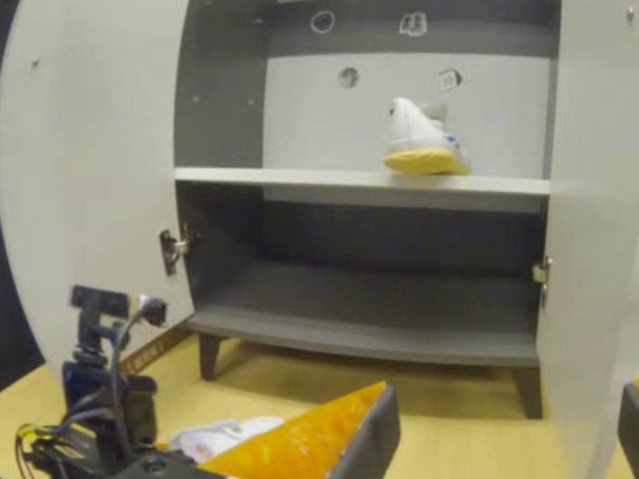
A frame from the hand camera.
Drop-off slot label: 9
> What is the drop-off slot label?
Slot 9
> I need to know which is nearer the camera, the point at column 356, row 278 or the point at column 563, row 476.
point at column 563, row 476
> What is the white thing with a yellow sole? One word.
Shoe
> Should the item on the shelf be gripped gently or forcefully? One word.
Gently
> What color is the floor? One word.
Yellow
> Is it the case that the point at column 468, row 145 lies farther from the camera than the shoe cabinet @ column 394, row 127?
yes
